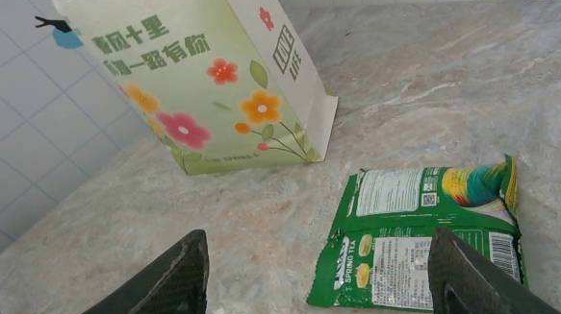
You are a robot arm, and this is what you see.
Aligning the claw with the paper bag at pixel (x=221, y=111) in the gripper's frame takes 3.9 in to the left and 3.8 in down.
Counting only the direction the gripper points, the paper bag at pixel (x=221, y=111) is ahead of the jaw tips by 10.9 in.
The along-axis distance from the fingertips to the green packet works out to 5.6 in.
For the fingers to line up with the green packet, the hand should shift 3.2 in to the right.
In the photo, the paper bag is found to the left of the gripper.
